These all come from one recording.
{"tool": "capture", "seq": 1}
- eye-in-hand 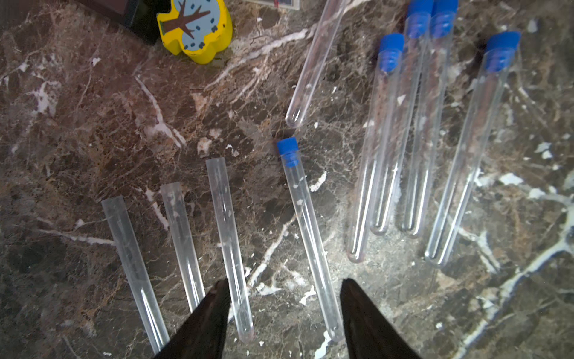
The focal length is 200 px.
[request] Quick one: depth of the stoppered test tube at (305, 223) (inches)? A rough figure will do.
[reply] It's roughly 7 in from the lens.
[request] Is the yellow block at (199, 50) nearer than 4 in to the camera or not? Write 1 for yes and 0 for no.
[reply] 0
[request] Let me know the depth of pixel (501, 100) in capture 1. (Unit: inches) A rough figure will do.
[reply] It's about 6 in away.
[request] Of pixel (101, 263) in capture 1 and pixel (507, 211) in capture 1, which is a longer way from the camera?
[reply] Probably pixel (101, 263) in capture 1.
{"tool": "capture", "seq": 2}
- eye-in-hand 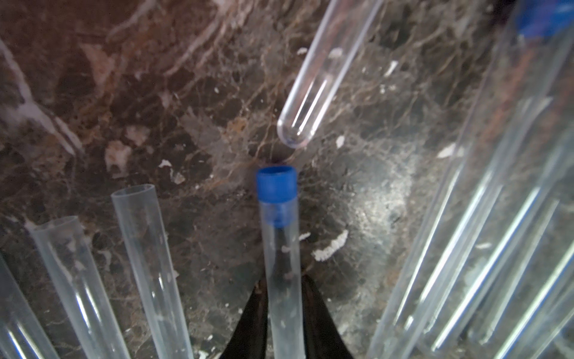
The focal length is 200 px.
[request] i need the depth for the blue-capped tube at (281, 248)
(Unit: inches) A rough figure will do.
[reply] It's roughly 3 in from the lens.
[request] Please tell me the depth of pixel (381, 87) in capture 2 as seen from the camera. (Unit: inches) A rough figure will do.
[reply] Its depth is about 3 in.
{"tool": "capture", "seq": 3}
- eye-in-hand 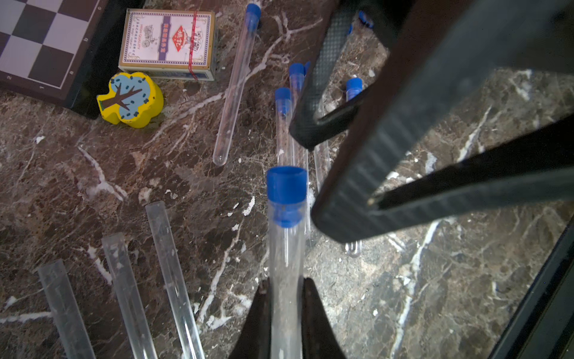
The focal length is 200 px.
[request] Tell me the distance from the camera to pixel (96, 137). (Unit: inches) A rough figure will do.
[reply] It's 8 in away.
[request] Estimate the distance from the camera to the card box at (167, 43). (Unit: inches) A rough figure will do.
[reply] The camera is 8 in from the card box at (167, 43).
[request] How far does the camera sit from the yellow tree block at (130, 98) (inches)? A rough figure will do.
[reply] 8 in.
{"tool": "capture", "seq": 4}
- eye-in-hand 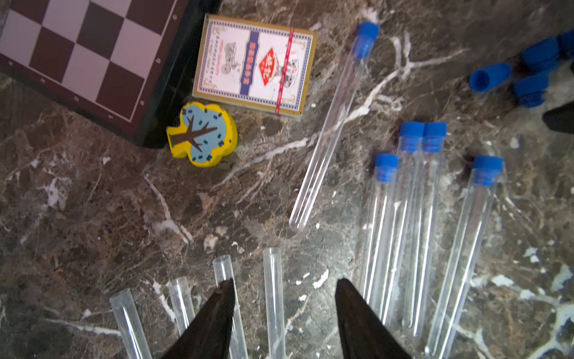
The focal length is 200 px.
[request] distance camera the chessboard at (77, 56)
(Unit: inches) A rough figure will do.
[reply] Estimated at 6 in.
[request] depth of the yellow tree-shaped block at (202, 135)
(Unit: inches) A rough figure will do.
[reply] About 6 in from the camera.
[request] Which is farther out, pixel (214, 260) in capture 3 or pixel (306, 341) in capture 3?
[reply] Pixel (214, 260) in capture 3 sits farther back.
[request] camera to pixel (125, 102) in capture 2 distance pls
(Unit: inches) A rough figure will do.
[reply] About 3 in from the camera.
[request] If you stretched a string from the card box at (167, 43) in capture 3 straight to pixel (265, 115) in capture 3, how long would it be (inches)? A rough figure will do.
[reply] roughly 5 in
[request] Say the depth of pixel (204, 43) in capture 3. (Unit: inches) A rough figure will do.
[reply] Maybe 8 in.
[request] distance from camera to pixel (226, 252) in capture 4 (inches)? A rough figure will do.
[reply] Roughly 7 in.
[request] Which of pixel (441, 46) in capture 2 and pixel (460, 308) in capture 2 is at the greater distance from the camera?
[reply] That's pixel (460, 308) in capture 2.
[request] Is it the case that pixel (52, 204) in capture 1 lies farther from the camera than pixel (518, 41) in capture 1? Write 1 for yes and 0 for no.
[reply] 1
